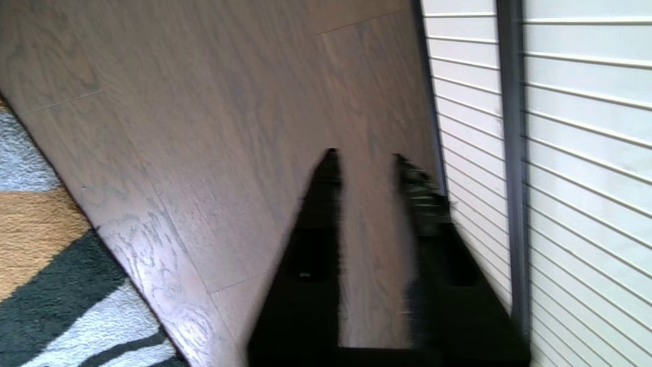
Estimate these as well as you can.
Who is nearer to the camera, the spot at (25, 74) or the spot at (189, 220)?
The spot at (25, 74).
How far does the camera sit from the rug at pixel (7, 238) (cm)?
~46.2 cm.
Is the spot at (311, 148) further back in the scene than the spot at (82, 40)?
Yes.
